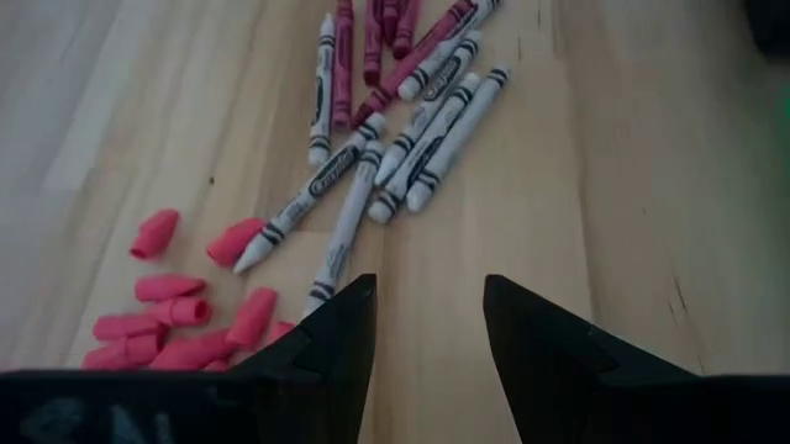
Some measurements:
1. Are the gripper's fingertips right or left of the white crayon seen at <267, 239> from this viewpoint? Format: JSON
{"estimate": "right"}
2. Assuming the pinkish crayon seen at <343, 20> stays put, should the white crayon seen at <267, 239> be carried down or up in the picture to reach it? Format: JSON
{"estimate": "up"}
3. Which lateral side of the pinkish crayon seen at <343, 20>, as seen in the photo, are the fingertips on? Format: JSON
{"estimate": "right"}
